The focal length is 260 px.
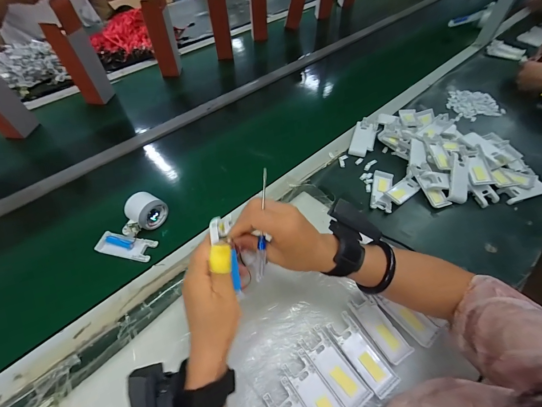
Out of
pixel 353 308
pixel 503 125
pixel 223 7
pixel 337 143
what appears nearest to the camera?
pixel 353 308

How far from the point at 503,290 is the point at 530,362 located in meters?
0.096

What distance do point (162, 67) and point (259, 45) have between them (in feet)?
1.317

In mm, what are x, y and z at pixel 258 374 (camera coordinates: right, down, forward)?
(-17, 234, 360)

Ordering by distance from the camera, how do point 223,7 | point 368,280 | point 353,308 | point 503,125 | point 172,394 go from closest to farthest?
1. point 172,394
2. point 368,280
3. point 353,308
4. point 503,125
5. point 223,7

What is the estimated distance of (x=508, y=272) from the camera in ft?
1.523

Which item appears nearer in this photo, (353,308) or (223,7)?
(353,308)

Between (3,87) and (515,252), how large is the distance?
1131mm

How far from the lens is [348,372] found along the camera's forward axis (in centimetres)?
35.8

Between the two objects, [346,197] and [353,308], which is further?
[346,197]

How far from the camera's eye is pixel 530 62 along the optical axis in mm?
804

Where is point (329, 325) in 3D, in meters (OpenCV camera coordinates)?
(0.085, 0.178, 0.386)

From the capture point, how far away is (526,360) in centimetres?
22.1

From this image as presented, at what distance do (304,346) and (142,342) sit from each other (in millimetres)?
236

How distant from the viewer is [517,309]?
265 millimetres

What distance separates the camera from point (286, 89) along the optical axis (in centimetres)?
105.9

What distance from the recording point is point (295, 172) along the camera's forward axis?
58.2cm

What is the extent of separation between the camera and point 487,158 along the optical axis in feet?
1.832

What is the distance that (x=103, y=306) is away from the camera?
1.359 ft

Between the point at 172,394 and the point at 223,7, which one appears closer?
the point at 172,394

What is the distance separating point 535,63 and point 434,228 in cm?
73.7

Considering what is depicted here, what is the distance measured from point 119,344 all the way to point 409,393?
39.0 cm

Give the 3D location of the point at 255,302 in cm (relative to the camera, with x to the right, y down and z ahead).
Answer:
(-2.4, 15.5, 41.2)
